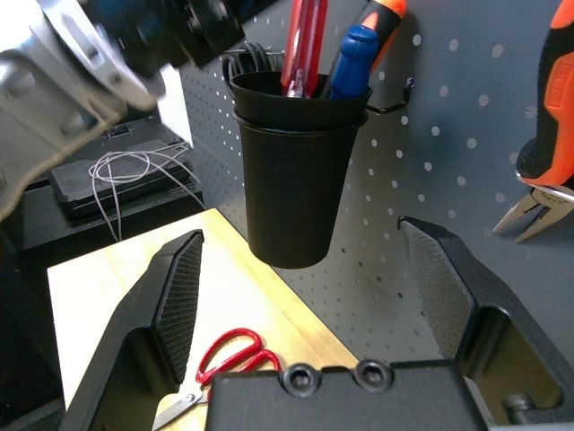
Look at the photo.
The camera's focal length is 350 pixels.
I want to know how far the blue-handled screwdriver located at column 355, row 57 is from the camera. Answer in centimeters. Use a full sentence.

The blue-handled screwdriver located at column 355, row 57 has a depth from the camera of 18.7 centimeters.

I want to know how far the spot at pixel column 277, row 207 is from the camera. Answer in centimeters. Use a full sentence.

The spot at pixel column 277, row 207 has a depth from the camera of 21.6 centimeters.

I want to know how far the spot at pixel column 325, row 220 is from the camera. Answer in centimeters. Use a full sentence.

The spot at pixel column 325, row 220 has a depth from the camera of 22.8 centimeters.

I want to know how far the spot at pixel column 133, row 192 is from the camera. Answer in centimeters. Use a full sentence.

The spot at pixel column 133, row 192 has a depth from the camera of 84.7 centimeters.

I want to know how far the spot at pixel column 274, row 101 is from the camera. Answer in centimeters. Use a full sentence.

The spot at pixel column 274, row 101 has a depth from the camera of 17.8 centimeters.

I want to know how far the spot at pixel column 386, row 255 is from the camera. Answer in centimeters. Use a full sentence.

The spot at pixel column 386, row 255 has a depth from the camera of 29.9 centimeters.

